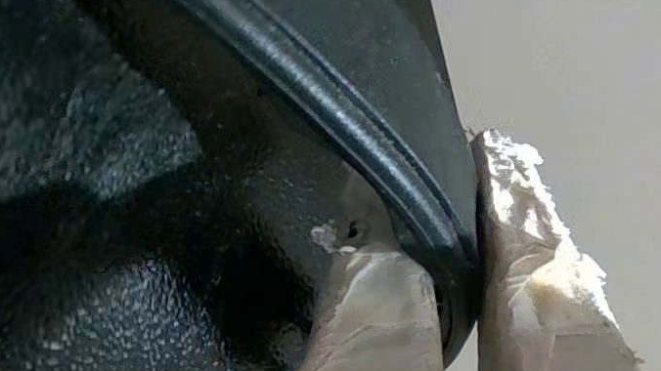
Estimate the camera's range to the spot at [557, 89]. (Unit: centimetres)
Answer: 43.3 cm
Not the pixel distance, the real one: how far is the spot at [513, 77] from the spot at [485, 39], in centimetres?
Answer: 3.6 cm
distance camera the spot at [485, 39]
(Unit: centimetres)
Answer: 45.7 cm
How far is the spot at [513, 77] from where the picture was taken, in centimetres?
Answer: 44.8 cm
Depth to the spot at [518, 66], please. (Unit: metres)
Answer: 0.446 m
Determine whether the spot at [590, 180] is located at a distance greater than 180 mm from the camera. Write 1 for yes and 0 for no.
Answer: 1
